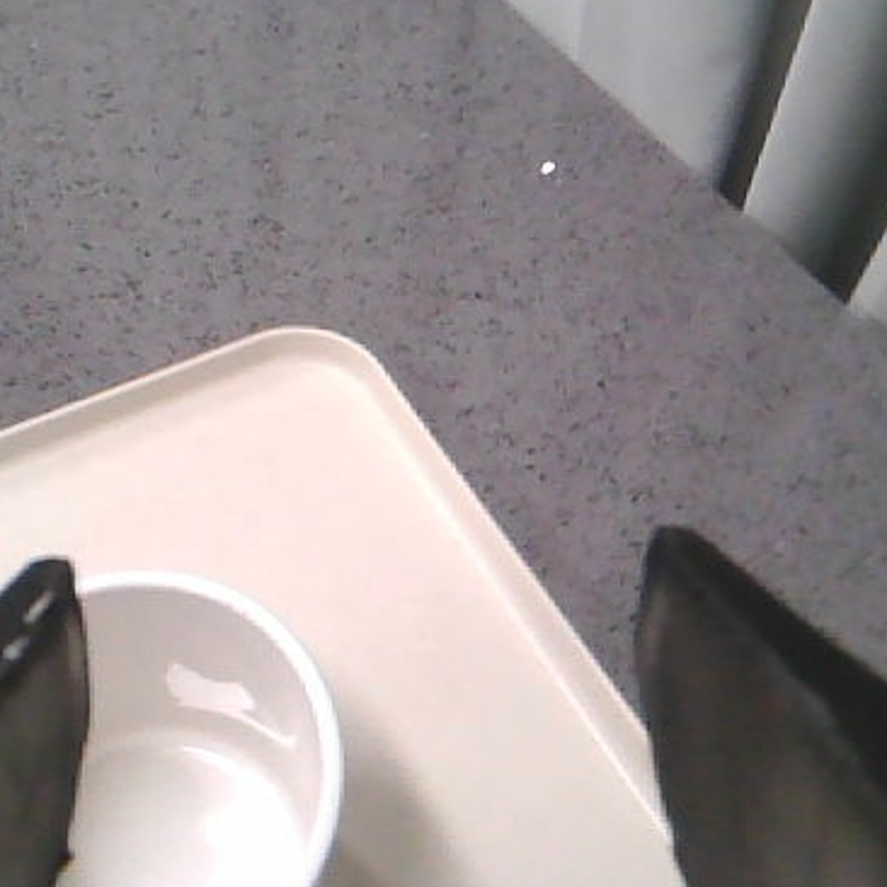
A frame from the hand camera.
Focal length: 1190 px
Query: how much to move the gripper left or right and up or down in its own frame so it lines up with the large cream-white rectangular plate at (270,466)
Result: 33 millimetres to the left, 128 millimetres down
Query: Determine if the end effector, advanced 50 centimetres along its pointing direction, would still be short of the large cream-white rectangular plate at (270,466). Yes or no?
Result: No
